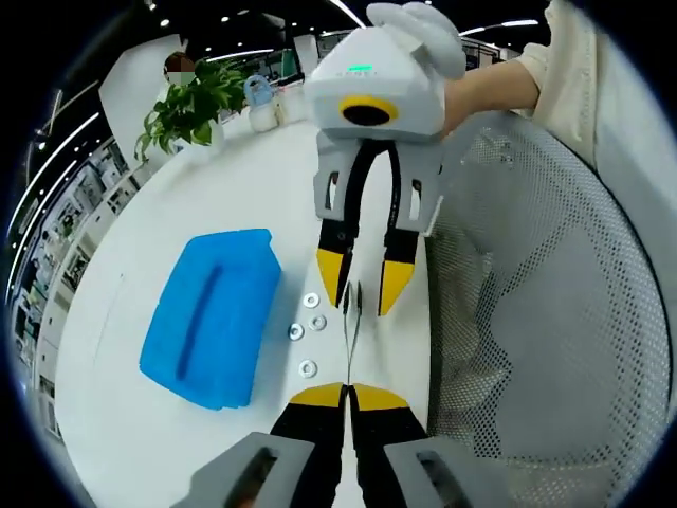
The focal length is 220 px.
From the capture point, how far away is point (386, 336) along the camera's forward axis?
0.611 feet

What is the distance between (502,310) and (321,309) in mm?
174

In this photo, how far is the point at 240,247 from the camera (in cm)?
22.0

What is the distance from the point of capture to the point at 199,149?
484 mm

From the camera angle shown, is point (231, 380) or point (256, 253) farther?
point (256, 253)

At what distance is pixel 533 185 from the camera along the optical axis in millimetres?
144

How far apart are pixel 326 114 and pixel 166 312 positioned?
232 mm

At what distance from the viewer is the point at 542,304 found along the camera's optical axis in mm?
137

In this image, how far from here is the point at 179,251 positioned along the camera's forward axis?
29.0cm

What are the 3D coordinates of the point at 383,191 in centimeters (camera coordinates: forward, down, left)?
(30.1, -11.8, -4.6)

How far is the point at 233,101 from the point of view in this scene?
431mm

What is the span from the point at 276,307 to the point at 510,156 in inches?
11.45

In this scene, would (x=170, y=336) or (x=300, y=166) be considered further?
(x=300, y=166)

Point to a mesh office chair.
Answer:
(529, 319)

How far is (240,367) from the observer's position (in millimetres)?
152

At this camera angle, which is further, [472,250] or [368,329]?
[472,250]

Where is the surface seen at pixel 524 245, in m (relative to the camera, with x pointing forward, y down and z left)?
(0.160, -0.027, -0.160)
